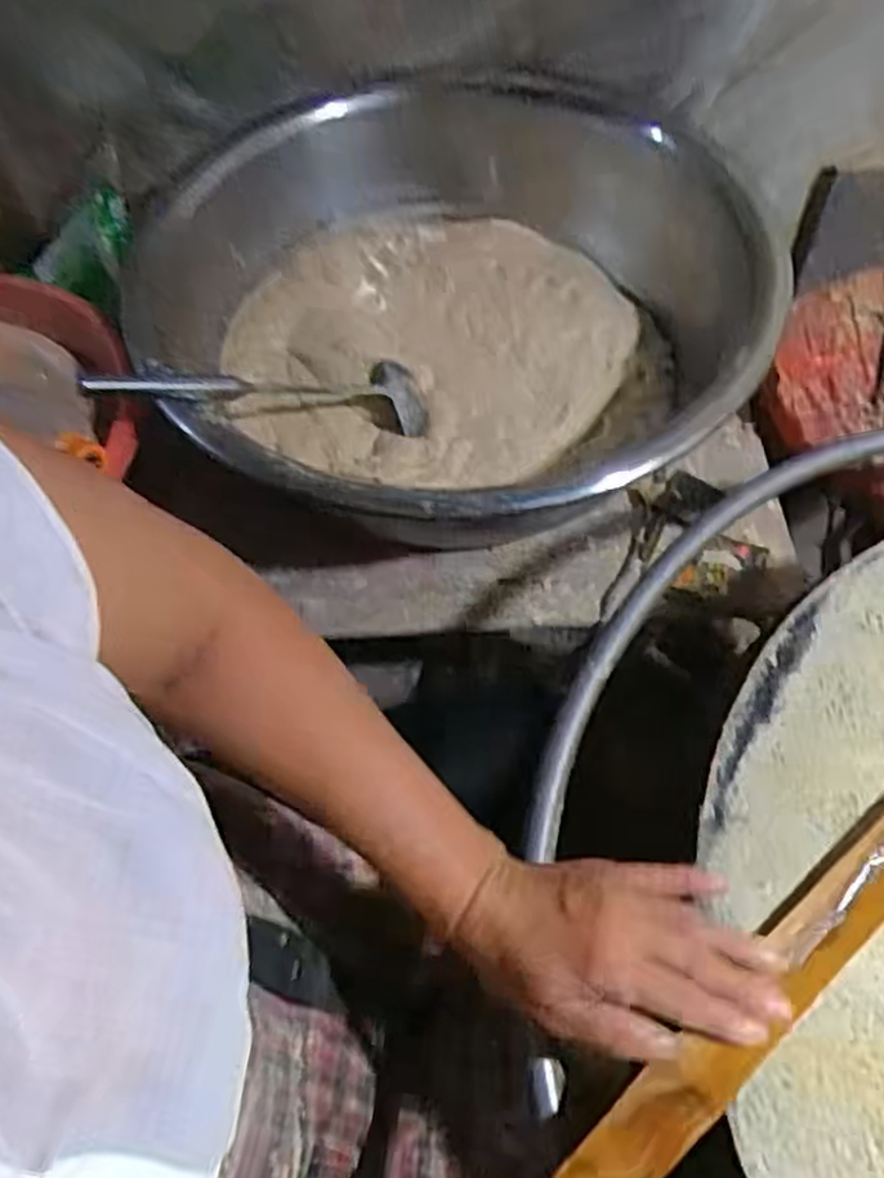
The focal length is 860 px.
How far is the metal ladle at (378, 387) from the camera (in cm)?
76.0
